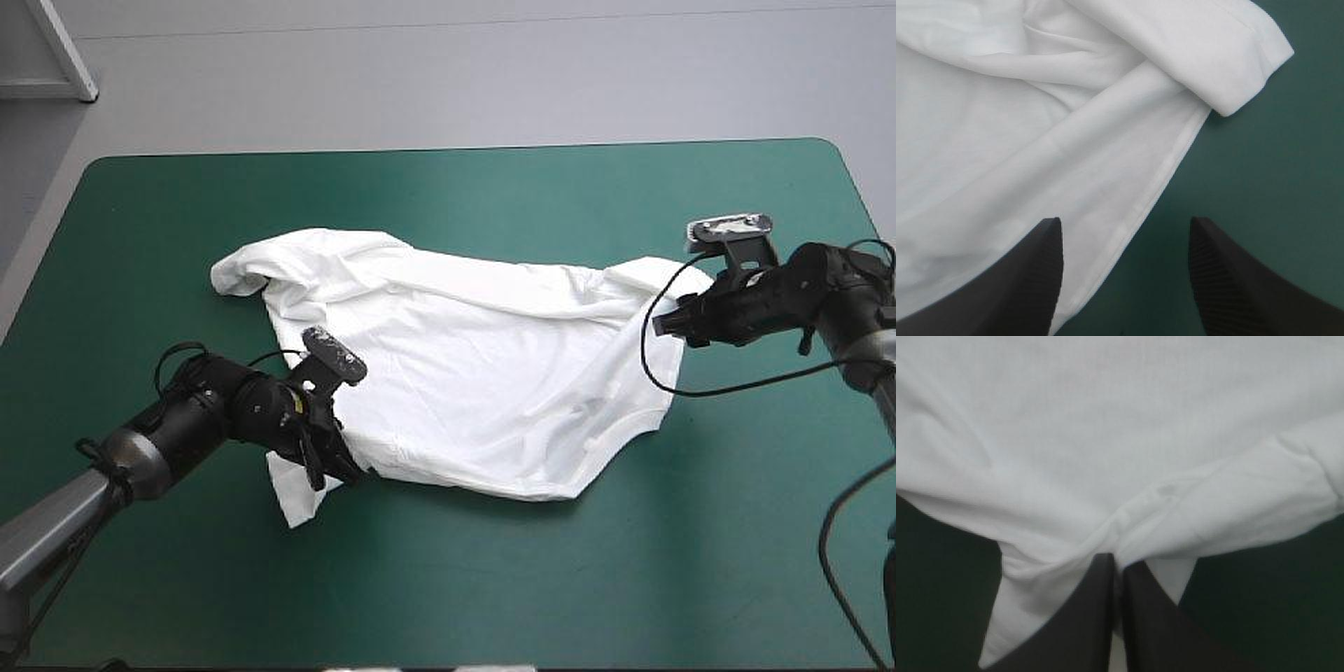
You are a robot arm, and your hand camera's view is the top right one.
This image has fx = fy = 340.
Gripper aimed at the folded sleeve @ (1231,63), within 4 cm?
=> No
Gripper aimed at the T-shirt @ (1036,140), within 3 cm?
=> No
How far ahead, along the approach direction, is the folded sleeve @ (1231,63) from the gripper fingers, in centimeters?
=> 11.7 cm
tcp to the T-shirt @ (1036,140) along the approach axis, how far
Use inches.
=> 4.9 in
